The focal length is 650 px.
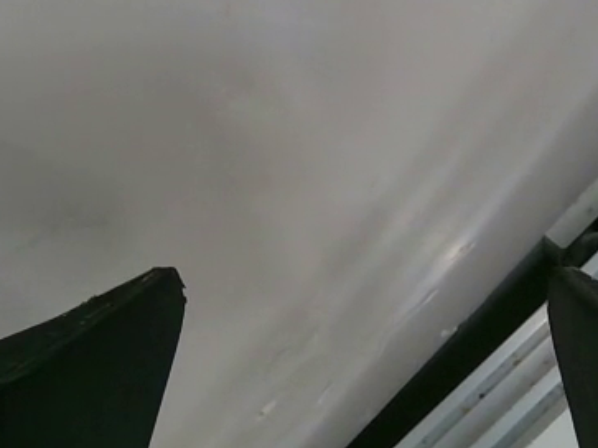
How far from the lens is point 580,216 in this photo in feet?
1.610

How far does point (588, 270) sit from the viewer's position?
18.00 inches

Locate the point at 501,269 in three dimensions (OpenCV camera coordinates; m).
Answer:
(0.140, 0.031, 0.433)

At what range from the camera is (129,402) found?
0.411ft

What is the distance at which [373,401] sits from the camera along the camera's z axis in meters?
0.438

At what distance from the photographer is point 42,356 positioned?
9.9 centimetres

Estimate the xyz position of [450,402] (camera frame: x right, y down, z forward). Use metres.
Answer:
(0.111, 0.130, 0.461)

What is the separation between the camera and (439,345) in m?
0.442

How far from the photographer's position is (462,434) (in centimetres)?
43.3

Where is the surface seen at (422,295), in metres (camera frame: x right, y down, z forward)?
(0.073, 0.042, 0.374)

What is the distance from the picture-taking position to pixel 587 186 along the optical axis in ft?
1.549

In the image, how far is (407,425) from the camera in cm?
48.2
